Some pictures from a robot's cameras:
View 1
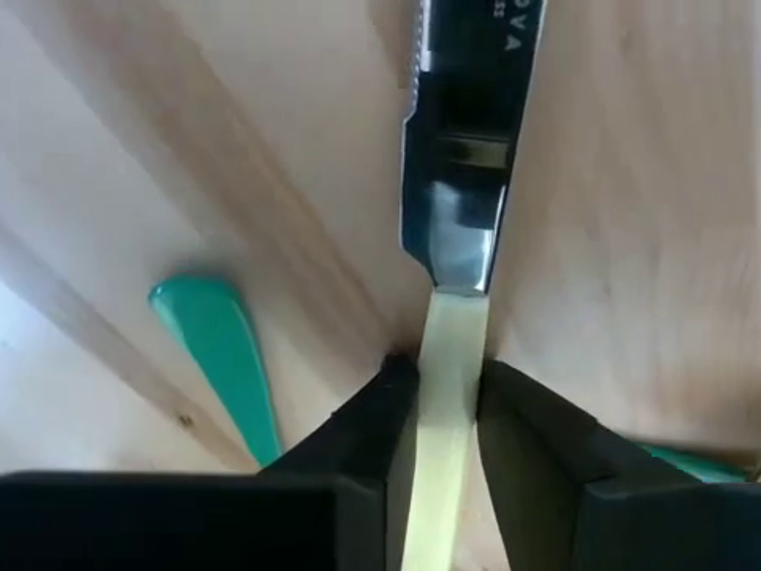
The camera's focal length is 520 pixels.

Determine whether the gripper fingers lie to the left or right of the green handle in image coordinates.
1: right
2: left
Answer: 1: right
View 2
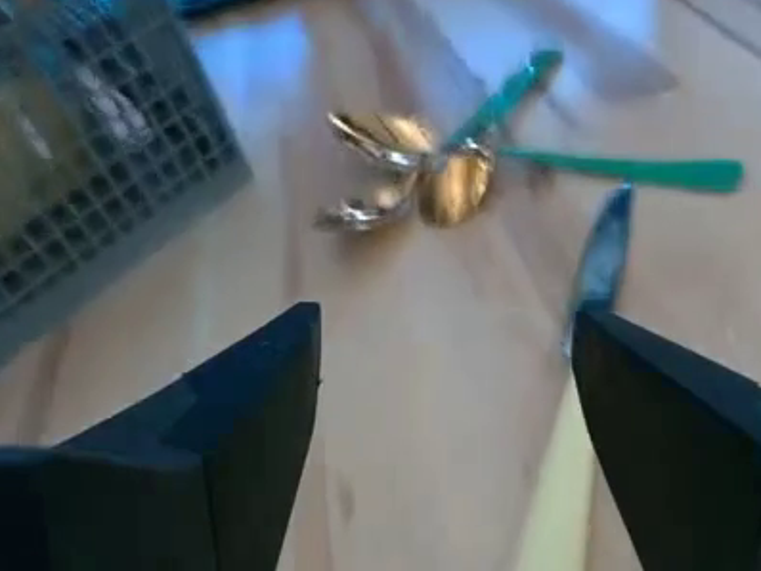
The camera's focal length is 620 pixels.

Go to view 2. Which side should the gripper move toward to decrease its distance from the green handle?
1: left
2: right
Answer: 2: right
